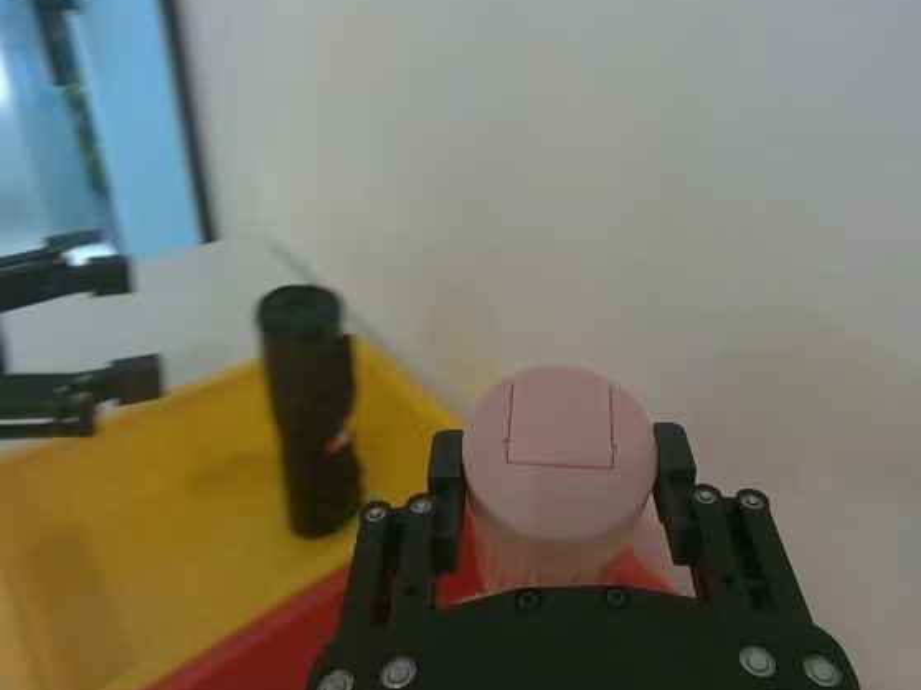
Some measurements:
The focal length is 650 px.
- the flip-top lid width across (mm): 46
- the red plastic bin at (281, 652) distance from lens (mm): 272
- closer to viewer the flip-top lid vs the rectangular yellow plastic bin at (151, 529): flip-top lid
